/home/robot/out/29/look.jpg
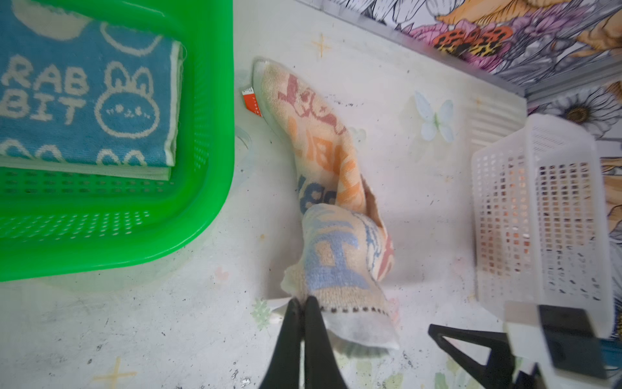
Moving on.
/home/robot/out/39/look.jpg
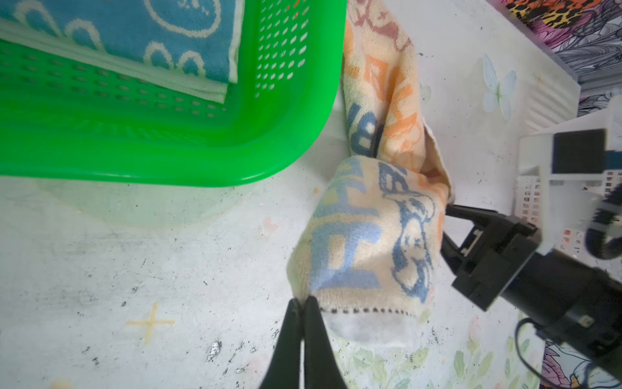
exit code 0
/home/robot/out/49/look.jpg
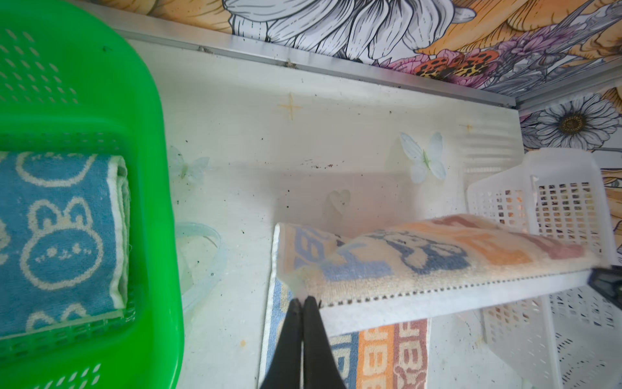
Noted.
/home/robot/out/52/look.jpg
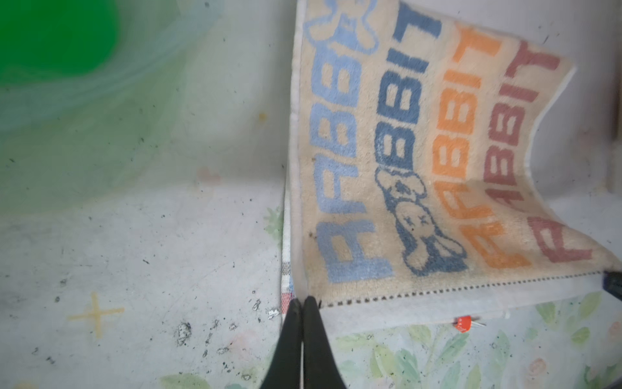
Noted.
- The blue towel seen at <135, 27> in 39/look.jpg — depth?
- 14.3 cm
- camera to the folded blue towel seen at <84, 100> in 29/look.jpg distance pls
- 19.4 cm
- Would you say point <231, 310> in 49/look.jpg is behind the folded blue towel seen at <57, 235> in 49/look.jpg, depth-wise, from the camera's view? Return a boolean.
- true
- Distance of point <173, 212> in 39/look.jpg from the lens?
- 17.9 cm
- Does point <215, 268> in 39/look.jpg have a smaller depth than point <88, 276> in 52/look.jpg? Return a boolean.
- false
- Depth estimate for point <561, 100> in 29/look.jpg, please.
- 54.4 cm
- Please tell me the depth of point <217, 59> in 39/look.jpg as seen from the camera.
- 15.6 cm
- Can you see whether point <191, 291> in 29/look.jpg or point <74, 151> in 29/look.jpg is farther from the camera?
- point <191, 291> in 29/look.jpg
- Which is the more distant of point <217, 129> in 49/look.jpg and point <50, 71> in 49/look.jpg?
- point <217, 129> in 49/look.jpg
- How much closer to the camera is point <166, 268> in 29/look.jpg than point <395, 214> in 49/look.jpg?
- 11.4 cm
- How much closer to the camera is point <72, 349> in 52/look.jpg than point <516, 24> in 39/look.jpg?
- 24.7 cm
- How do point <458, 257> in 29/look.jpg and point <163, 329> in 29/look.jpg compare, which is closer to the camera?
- point <163, 329> in 29/look.jpg
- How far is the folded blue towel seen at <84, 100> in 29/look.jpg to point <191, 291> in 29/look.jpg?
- 19.5 cm
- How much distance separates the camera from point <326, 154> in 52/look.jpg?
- 15.9 cm
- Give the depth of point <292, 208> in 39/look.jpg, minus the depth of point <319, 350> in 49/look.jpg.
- 15.7 cm
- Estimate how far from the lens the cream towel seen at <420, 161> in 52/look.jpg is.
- 18.9 cm
